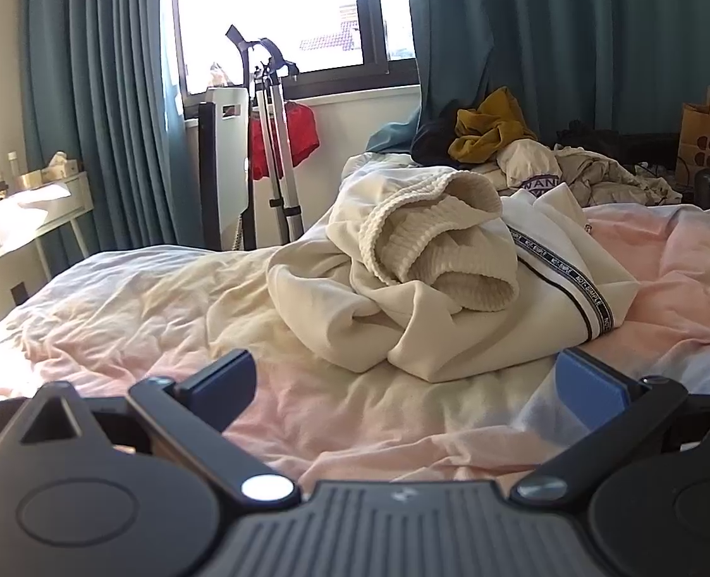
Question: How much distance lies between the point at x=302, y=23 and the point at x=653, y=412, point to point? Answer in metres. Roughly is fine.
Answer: 2.00 m.

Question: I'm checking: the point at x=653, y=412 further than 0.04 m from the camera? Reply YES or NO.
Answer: YES.

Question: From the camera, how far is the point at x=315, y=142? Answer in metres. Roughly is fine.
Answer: 1.67 m.

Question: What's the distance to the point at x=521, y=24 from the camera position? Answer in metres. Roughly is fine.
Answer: 1.38 m.

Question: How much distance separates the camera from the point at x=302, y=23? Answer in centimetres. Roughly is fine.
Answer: 172 cm.

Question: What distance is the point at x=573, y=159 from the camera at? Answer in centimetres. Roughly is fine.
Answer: 112 cm.

